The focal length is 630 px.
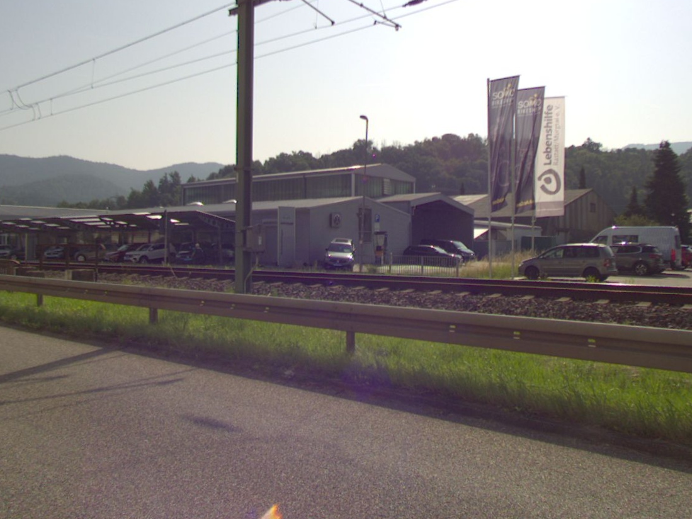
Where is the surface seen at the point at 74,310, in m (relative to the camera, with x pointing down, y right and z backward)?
(0.88, -4.88, -11.33)

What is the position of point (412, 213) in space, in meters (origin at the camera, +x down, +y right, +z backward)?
(-3.75, 5.52, -51.78)

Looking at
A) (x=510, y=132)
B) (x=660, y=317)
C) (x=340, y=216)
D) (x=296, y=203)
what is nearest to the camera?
(x=660, y=317)

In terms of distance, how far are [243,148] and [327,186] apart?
45.1 m

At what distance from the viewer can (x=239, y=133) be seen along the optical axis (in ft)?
40.4

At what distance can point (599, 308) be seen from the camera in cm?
940

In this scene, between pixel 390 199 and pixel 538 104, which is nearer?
pixel 538 104

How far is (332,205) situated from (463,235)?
21.8 meters

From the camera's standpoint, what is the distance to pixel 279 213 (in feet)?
142

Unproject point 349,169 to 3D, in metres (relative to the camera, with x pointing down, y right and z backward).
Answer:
(-7.82, 0.32, -55.45)

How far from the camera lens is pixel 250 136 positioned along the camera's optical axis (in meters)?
12.3

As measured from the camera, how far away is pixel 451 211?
6254 centimetres

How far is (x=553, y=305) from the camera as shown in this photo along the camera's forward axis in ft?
32.2

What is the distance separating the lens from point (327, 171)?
57.2 m

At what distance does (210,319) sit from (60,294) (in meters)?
3.31

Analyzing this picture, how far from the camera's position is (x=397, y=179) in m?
60.9

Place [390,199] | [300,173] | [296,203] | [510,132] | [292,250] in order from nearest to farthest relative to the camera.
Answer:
[510,132] < [292,250] < [296,203] < [390,199] < [300,173]

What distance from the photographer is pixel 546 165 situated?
104 feet

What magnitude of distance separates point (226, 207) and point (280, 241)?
13.5 meters

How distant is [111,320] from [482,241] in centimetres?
5979

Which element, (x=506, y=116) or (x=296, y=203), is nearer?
(x=506, y=116)

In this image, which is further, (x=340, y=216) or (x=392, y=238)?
(x=392, y=238)

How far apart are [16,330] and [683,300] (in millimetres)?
10641
